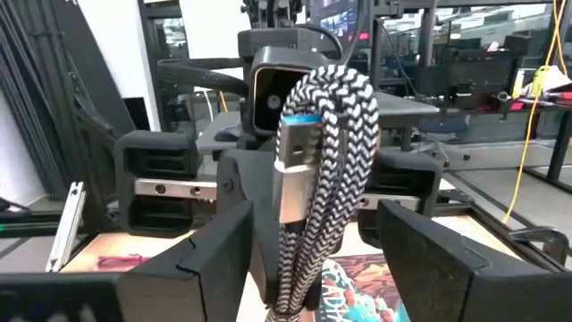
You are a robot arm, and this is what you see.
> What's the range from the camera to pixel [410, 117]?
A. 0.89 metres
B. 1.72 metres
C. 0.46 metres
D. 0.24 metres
A. 0.89 metres
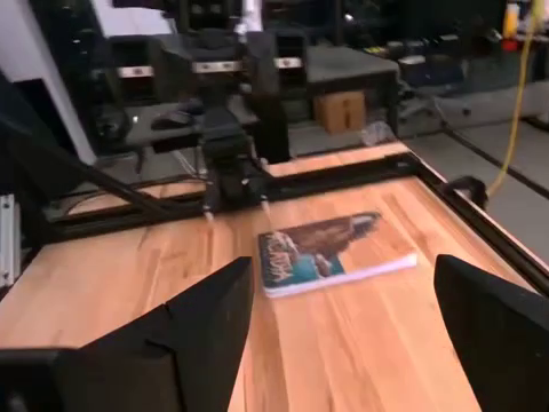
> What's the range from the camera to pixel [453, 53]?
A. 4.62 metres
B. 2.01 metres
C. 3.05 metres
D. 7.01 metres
B. 2.01 metres
